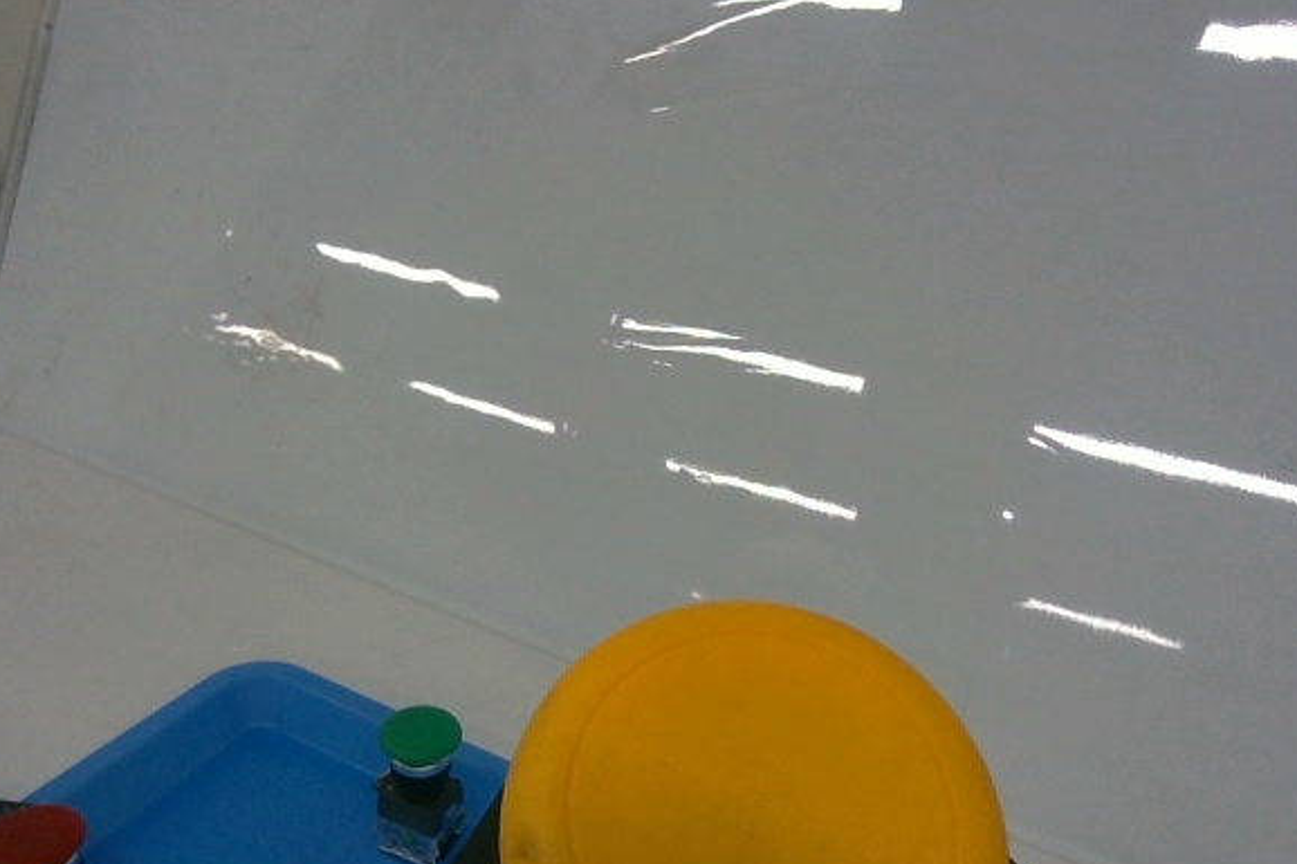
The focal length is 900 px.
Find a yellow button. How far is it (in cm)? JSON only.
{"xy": [757, 824], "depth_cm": 6.3}
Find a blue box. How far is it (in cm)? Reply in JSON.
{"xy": [232, 768], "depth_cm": 48.1}
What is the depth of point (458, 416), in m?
0.66
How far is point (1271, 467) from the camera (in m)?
0.48
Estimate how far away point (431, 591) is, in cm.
66.2
